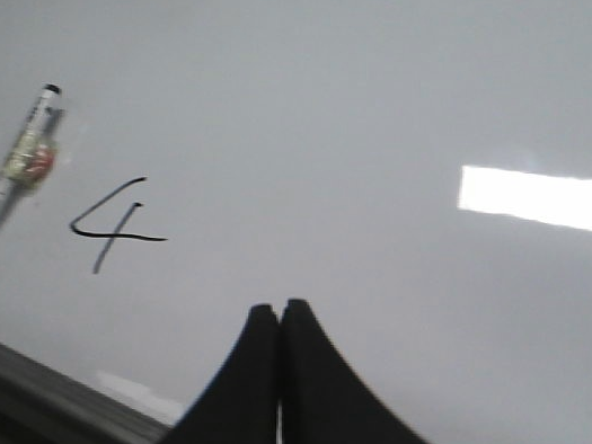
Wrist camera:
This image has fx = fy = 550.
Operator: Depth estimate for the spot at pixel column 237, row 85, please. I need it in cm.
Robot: 43.2cm
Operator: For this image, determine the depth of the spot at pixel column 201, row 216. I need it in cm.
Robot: 38.7cm
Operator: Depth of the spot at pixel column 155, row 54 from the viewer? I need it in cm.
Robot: 48.3cm
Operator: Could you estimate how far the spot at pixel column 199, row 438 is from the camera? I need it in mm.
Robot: 70mm
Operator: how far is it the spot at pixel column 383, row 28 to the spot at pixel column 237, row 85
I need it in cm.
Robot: 12.0cm
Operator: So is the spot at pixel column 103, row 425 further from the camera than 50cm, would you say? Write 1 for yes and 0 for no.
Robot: 0
